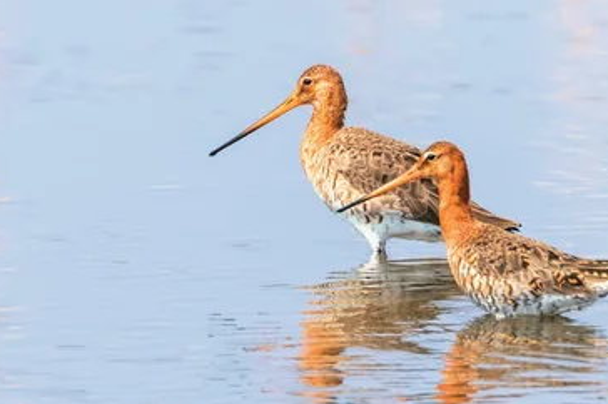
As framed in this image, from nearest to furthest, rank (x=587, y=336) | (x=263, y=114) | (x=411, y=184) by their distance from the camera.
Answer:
(x=587, y=336) → (x=411, y=184) → (x=263, y=114)

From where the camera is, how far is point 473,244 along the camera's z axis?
576 inches

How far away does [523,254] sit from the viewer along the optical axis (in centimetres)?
1429

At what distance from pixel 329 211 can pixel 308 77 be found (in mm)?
1226

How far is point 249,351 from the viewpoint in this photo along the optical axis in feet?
44.4

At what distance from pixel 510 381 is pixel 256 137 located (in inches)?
347

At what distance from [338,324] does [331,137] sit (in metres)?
4.10

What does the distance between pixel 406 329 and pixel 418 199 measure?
9.18 feet

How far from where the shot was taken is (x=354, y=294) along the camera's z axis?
15.5 m

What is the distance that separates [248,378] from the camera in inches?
506

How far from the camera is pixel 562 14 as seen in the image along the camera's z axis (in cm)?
2593

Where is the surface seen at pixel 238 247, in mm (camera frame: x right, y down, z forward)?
(-451, 314, 16466)

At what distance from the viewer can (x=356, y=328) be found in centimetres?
1438

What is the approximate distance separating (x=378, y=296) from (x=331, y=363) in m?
2.40

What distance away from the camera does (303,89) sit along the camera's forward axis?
18834 millimetres

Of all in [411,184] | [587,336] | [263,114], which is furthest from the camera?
[263,114]

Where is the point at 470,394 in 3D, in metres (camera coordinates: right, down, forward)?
(0.85, 0.98, 12.25)

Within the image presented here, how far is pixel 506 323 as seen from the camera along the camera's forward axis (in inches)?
567

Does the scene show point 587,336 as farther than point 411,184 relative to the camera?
No

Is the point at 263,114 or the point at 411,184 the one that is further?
the point at 263,114

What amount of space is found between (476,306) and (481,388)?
8.30 ft

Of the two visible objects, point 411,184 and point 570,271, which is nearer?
point 570,271

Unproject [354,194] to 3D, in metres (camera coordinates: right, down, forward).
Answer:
(0.37, -0.05, 17.33)
